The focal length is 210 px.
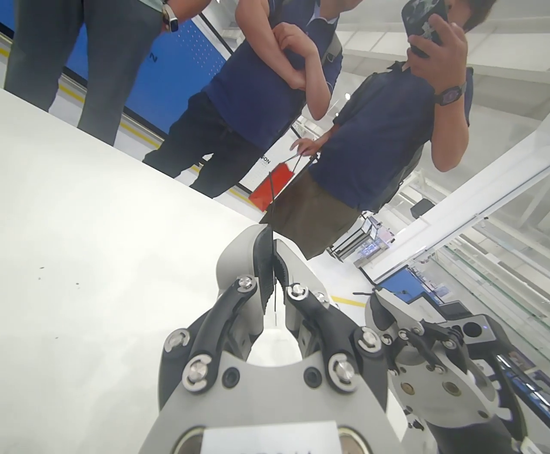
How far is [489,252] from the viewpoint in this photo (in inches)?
121.48

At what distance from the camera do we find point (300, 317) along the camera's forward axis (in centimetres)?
8.4

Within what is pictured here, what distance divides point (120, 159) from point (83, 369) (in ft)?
1.082

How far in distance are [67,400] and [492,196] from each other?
12.577 ft

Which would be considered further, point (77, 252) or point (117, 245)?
point (117, 245)

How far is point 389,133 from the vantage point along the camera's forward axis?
62.5 centimetres

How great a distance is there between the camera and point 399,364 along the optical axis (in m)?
0.181

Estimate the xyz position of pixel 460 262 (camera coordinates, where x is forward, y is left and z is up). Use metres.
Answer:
(3.390, -3.367, -0.483)

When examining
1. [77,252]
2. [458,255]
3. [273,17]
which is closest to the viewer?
[77,252]

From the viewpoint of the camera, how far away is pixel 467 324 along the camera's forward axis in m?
0.217

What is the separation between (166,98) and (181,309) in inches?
83.92

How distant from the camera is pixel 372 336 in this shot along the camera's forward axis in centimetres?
7.0

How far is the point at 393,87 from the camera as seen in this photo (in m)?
0.613

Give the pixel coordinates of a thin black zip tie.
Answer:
[272, 191]

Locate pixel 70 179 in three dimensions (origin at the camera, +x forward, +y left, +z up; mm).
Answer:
(245, 253, 71)

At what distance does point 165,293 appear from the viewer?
0.789 ft

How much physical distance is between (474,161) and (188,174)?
3959 millimetres

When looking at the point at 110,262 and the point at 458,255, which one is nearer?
the point at 110,262
